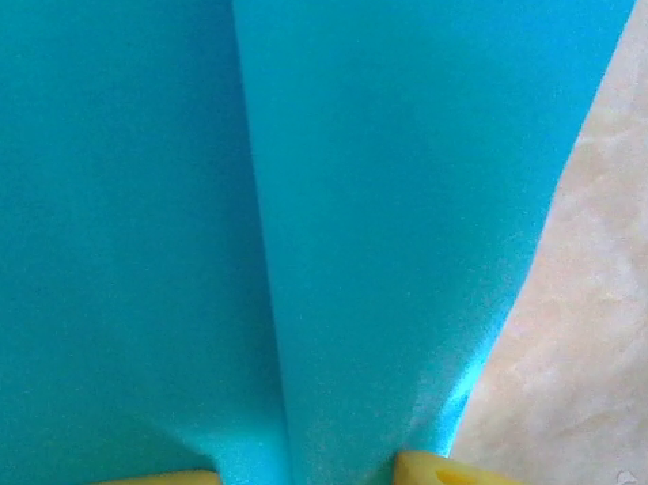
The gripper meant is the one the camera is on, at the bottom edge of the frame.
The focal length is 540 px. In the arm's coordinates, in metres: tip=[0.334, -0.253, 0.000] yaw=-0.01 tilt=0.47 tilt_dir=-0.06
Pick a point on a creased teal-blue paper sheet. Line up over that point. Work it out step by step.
Creased teal-blue paper sheet: at (204, 208)
Where the gripper would land: (291, 475)
Gap right in the image ≈ -0.012 m
Gap up in the image ≈ 0.050 m
Image right, in the arm's axes = (cos(yaw), sin(yaw)) = (cos(-0.01), sin(-0.01)) = (1.000, -0.010)
Image up, in the arm's axes = (-sin(yaw), cos(yaw)) = (0.010, 1.000)
Move = gap right * image right + gap up * image up = -0.012 * (1.000, -0.010) + 0.050 * (0.010, 1.000) = (-0.011, 0.050) m
Target = tip + move = (0.334, -0.253) + (-0.011, 0.050) = (0.323, -0.203) m
Length of the move = sqrt((-0.011)^2 + 0.050^2) = 0.051 m
Lined up already (within 0.02 m)? 0.051 >= 0.02, so no
